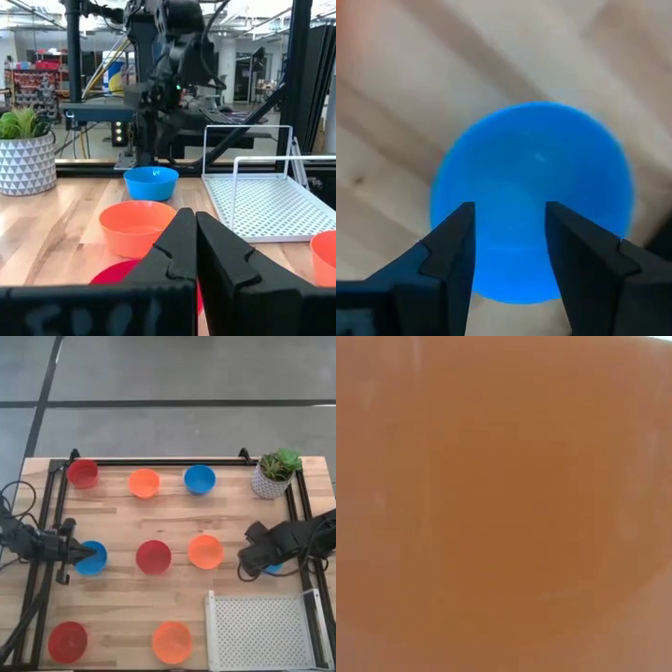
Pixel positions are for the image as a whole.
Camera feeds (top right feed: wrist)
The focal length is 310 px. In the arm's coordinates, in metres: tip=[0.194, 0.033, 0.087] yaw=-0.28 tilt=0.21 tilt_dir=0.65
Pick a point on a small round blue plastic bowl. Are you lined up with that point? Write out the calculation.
Small round blue plastic bowl: at (532, 191)
Spot straight below the gripper: (486, 166)
Error right in the picture ~ 0.034 m
Error up in the picture ~ -0.019 m
Picture right, in the arm's axes = (cos(yaw), sin(yaw)) = (cos(-0.28), sin(-0.28)) = (0.961, -0.276)
Picture up, in the arm's axes = (-sin(yaw), cos(yaw)) = (0.276, 0.961)
Move = error right * picture right + error up * picture up = 0.034 * (0.961, -0.276) + (-0.019) * (0.276, 0.961) = (0.027, -0.028) m
Goal = tip + move = (0.194, 0.033) + (0.027, -0.028) = (0.221, 0.005) m
Length of the move = sqrt(0.027**2 + (-0.028)**2) = 0.039 m
Lined up (within 0.02 m)? 0.039 >= 0.02, so no
